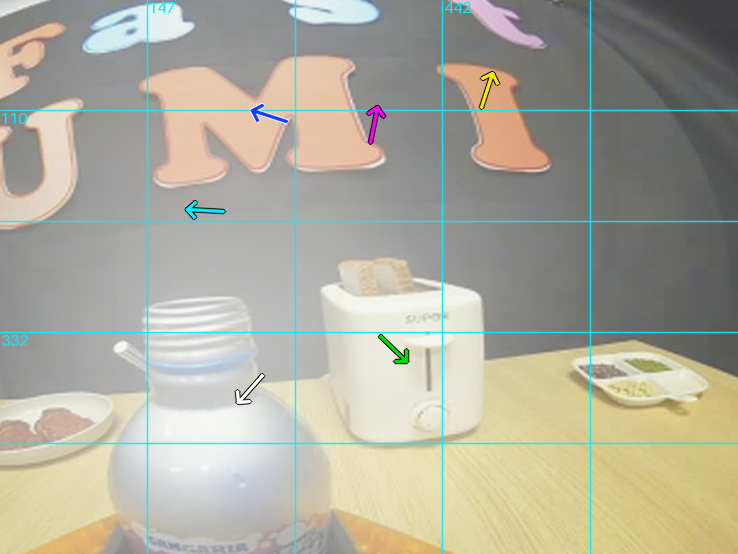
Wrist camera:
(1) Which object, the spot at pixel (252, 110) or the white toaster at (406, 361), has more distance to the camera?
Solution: spot at pixel (252, 110)
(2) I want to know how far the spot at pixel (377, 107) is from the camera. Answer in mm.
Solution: 703
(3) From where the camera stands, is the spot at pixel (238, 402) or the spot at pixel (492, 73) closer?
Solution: spot at pixel (238, 402)
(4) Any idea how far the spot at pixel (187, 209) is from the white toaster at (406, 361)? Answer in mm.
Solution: 504
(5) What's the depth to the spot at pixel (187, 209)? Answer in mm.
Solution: 691
